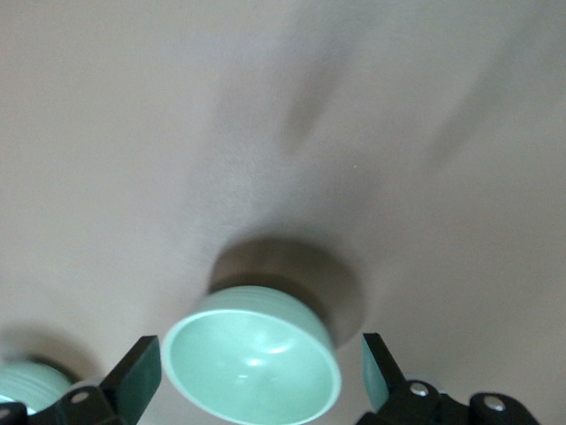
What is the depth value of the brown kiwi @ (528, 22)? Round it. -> I can't answer that: there isn't a brown kiwi in the photo.
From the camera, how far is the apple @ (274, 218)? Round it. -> I don't see an apple.
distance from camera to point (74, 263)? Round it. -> Estimated at 30 centimetres.
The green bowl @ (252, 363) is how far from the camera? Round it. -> Looks like 29 centimetres.
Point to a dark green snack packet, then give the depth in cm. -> I can't find the dark green snack packet in this picture.
